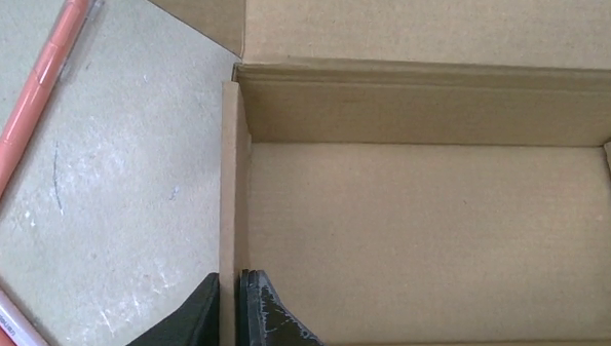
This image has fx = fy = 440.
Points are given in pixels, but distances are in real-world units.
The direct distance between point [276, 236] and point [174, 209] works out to 0.054 m.
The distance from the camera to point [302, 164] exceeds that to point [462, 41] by 0.045 m.
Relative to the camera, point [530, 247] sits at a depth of 0.201 m.
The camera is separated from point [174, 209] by 0.206 m.
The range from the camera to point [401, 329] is 0.188 m.
